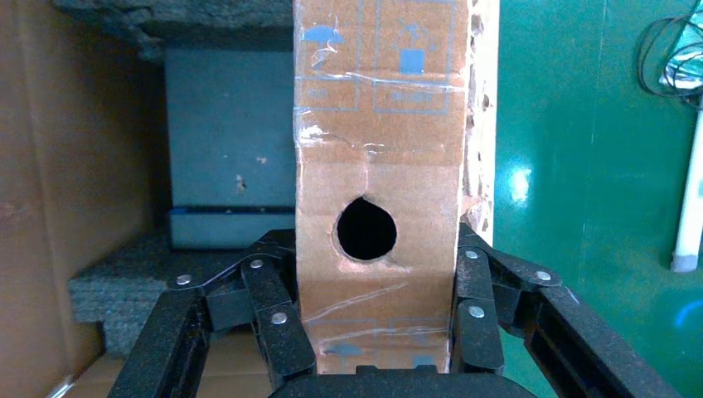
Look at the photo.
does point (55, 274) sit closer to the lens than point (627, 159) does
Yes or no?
yes

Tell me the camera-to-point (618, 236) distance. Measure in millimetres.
410 mm

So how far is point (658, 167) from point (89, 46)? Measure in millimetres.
570 mm

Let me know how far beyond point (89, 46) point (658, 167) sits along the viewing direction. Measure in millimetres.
96 mm

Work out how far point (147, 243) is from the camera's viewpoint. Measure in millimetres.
376 mm

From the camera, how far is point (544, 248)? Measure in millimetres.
408 mm

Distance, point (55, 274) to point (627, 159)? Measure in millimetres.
554 mm

